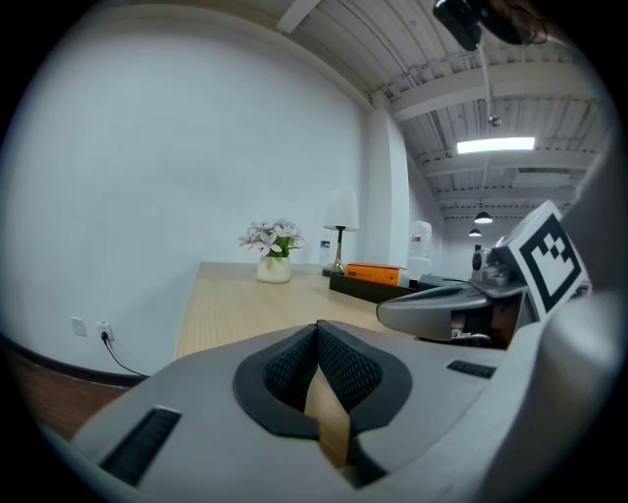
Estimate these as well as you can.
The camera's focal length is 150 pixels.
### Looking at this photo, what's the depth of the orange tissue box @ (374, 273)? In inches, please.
approx. 13.5 inches

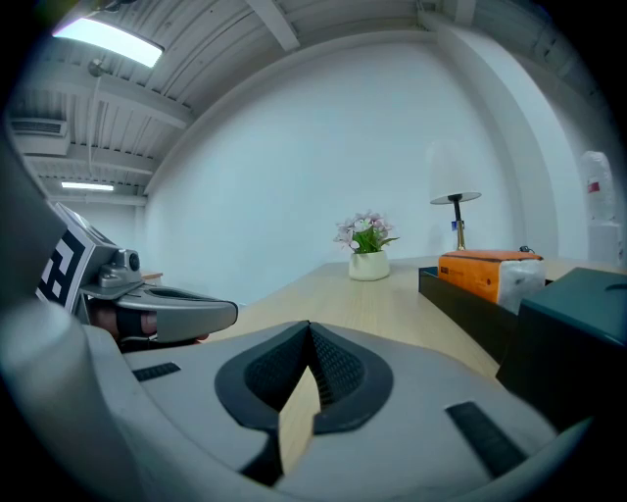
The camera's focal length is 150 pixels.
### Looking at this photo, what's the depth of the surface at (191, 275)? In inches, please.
approx. 50.8 inches

